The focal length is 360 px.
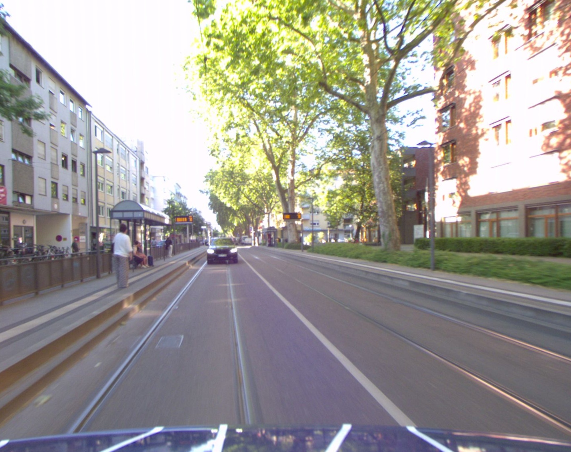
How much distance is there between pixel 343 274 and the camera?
603 inches

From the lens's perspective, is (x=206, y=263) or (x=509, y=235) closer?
(x=206, y=263)

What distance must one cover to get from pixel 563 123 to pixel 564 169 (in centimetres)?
257

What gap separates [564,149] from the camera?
930 inches

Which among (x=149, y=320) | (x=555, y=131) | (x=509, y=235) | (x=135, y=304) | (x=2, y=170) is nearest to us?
(x=149, y=320)

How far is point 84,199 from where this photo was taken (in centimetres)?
3335

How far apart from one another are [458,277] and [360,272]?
3.14 metres

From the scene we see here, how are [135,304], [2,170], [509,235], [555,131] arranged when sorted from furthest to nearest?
[509,235] → [555,131] → [2,170] → [135,304]

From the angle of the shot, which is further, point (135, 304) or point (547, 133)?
point (547, 133)

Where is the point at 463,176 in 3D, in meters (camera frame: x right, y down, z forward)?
(13.55, -3.79, 32.04)

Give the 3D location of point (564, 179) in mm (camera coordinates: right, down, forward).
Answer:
(15088, -2510, 23544)

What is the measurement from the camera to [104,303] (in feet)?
24.3

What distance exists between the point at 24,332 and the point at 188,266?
15.0 metres

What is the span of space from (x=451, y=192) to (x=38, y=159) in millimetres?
32911

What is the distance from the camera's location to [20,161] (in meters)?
22.0

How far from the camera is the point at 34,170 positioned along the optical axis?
23725 millimetres

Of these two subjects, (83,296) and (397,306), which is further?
(397,306)

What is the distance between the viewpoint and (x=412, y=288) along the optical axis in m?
10.3

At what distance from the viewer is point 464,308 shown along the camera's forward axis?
825 centimetres

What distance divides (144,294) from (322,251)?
2040 centimetres

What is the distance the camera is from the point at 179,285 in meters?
12.7

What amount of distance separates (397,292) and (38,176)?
2576 centimetres

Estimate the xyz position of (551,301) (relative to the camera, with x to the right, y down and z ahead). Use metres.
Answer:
(5.30, 1.58, 8.50)
